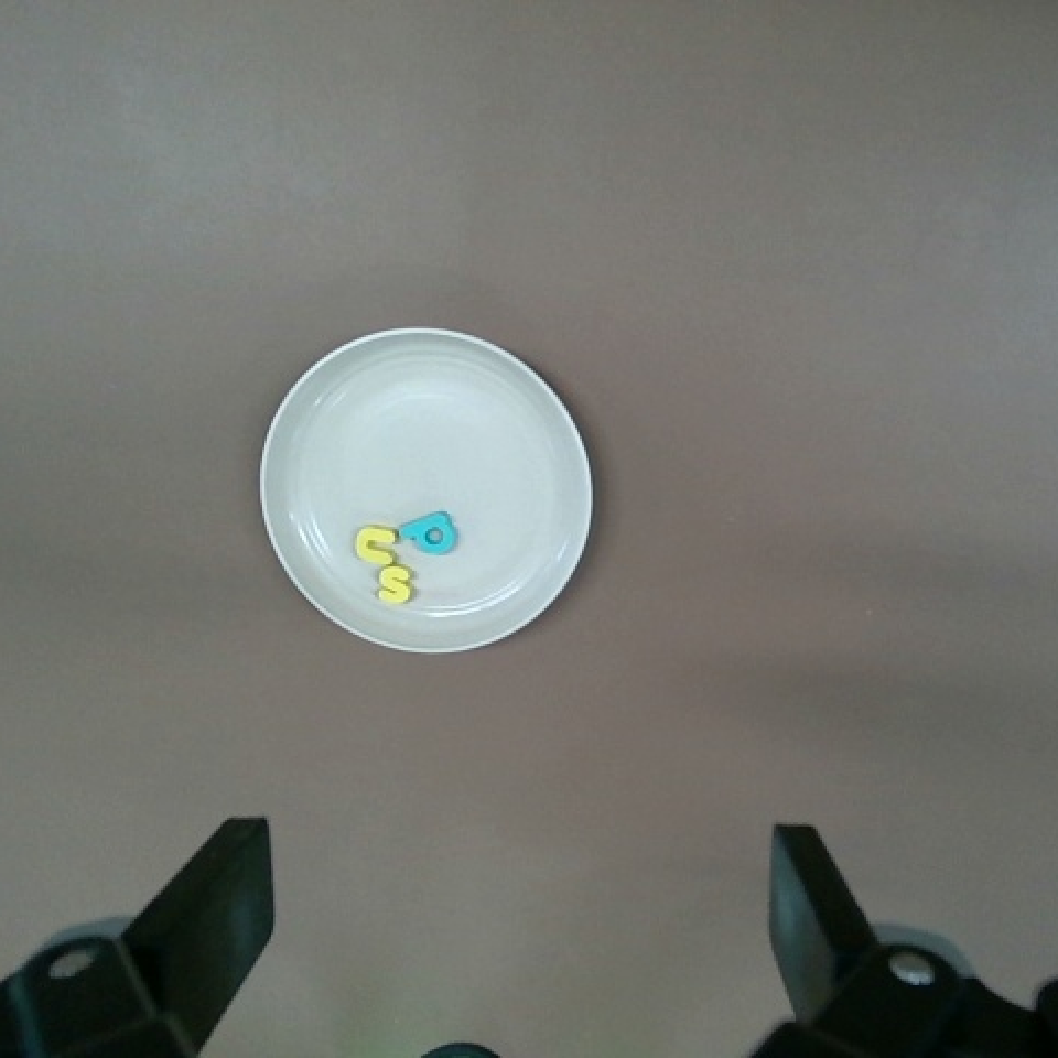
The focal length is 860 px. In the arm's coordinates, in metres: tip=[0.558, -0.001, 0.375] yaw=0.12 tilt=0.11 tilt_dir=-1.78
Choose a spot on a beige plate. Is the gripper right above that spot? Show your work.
Beige plate: pixel (426, 490)
Going straight down, the gripper lands at: (581, 504)
Gap right in the picture ≈ -0.096 m
Gap up in the picture ≈ 0.006 m
Picture right, in the arm's axes = (cos(yaw), sin(yaw)) = (cos(0.12), sin(0.12)) = (0.993, 0.120)
Picture up, in the arm's axes = (-sin(yaw), cos(yaw)) = (-0.120, 0.993)
Move = gap right × picture right + gap up × picture up = -0.096 × (0.993, 0.120) + 0.006 × (-0.120, 0.993) = (-0.096, -0.006) m
Goal = tip + move = (0.558, -0.001) + (-0.096, -0.006) = (0.462, -0.007) m
Length of the move = √((-0.096)² + (-0.006)²) = 0.096 m
Lined up (within 0.02 m)? 0.096 ≥ 0.02, so no
